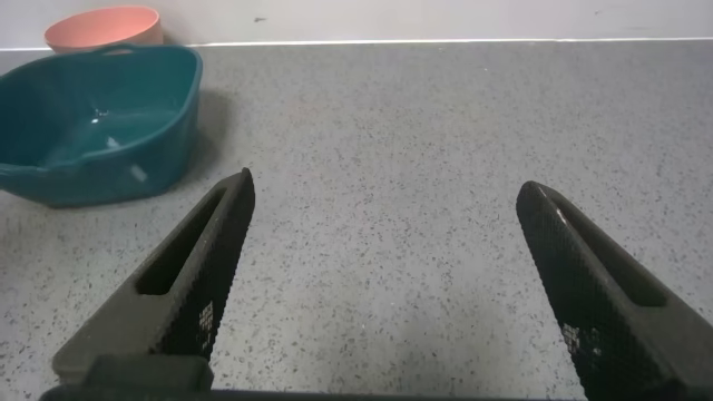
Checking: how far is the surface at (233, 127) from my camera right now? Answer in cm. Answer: 43.9
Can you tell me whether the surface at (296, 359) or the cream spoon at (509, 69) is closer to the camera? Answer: not in view
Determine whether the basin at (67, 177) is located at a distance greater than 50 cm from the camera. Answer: nope
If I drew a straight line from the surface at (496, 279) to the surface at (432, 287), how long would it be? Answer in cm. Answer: 5.1
